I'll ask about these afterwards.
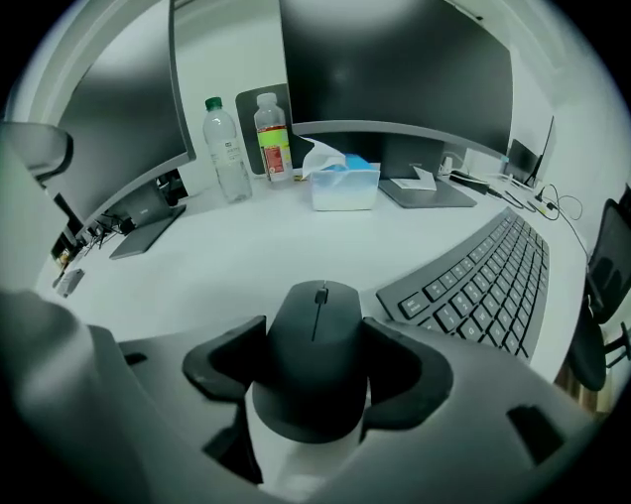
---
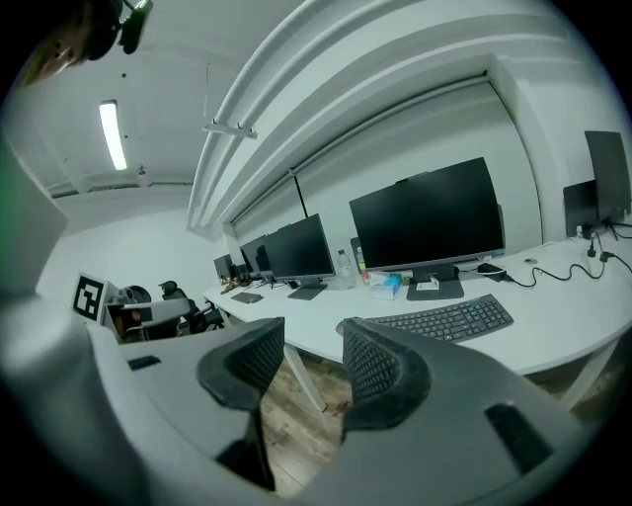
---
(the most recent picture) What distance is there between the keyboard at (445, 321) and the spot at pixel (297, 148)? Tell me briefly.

Straight line: 52.6 in.

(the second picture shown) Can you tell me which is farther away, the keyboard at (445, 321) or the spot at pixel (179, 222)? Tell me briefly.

The spot at pixel (179, 222).

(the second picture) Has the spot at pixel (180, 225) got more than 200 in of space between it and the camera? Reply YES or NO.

NO.

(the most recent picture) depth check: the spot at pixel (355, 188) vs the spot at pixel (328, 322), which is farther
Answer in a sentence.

The spot at pixel (355, 188) is farther.

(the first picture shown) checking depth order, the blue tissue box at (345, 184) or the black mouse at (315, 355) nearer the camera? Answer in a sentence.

The black mouse is nearer the lens.

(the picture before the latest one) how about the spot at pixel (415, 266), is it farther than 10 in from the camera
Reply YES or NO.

NO.

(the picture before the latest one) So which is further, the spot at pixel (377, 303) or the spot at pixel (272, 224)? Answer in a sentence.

The spot at pixel (272, 224) sits farther back.

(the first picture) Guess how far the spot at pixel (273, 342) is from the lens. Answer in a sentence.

I'd say 3.8 in.

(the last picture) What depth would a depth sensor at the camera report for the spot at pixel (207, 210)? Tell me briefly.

93.4 in.

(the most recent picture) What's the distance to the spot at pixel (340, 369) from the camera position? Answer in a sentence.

It's about 40.7 in away.

